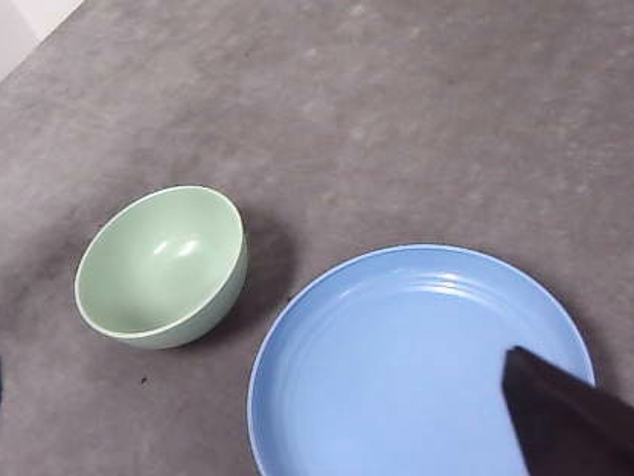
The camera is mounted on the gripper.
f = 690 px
The width of the green bowl near [163, 269] is 13.2 cm.
As the crow flies, the green bowl near [163, 269] to the blue plate near [386, 450] is 23.1 cm.
Out of the blue plate near [386, 450] and the green bowl near [163, 269], the one further from the camera is the green bowl.
